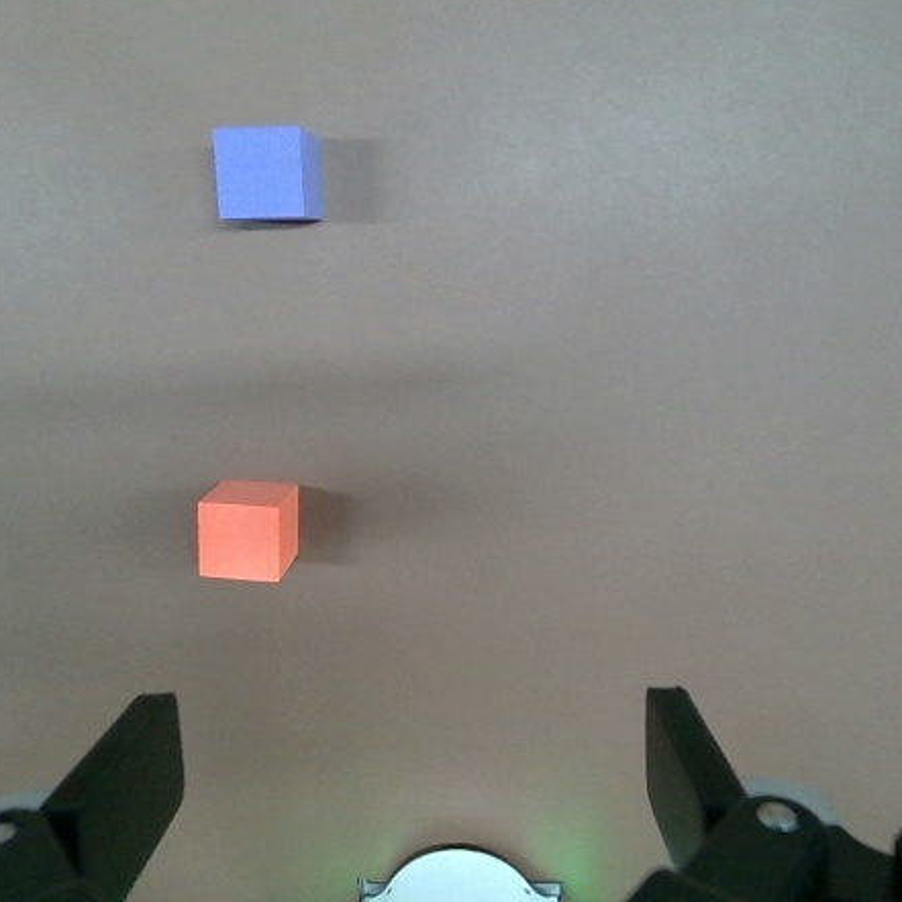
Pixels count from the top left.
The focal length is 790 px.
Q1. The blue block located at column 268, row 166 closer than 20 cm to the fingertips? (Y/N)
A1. N

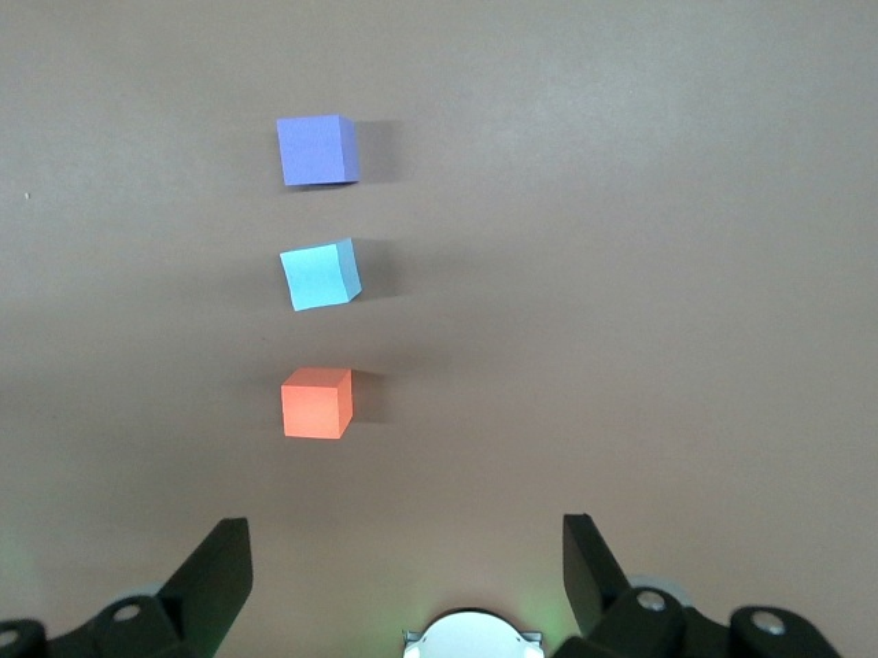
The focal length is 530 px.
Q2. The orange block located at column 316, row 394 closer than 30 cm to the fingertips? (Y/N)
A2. N

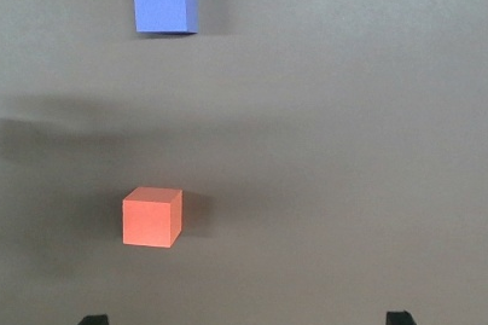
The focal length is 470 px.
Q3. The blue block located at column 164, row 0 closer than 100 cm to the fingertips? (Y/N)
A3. Y

